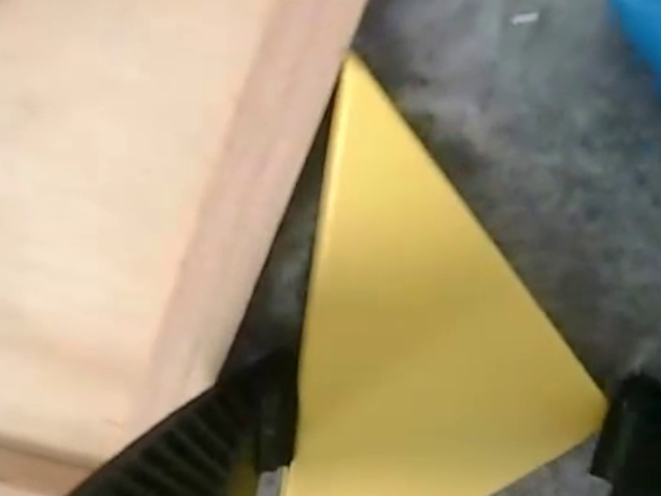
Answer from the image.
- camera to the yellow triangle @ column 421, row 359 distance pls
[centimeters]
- I'd say 10.7cm.
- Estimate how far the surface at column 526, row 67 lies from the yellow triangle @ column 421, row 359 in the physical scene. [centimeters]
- The distance is about 4.4cm.
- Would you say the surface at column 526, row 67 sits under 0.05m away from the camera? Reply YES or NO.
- NO
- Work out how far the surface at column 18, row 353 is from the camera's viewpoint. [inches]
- 4.5in.
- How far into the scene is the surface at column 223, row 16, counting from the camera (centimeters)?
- The surface at column 223, row 16 sits about 9.3cm away.
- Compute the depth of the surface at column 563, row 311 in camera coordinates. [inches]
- About 4.3in from the camera.
